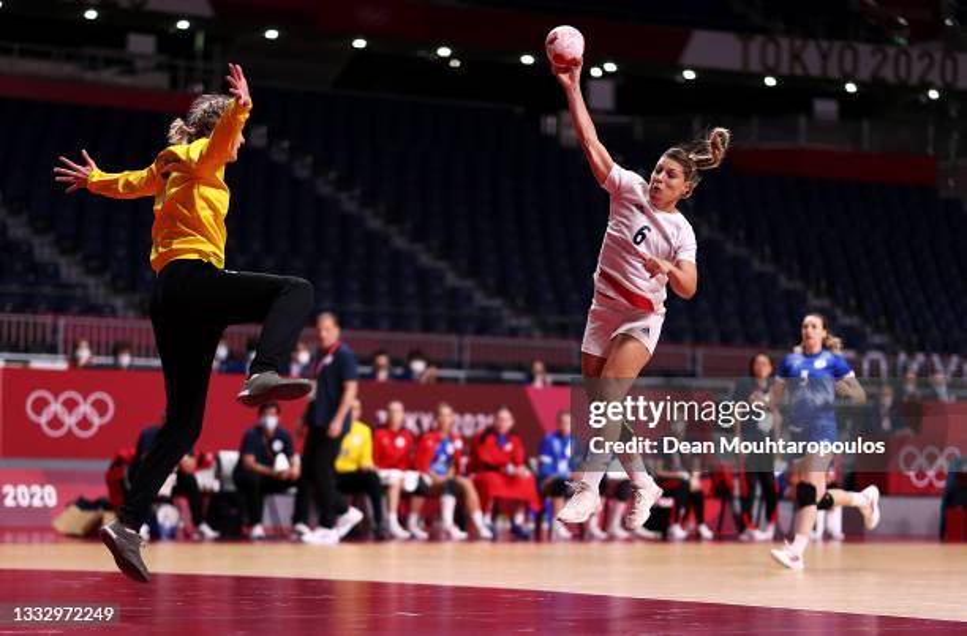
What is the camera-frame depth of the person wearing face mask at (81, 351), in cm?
2029.7
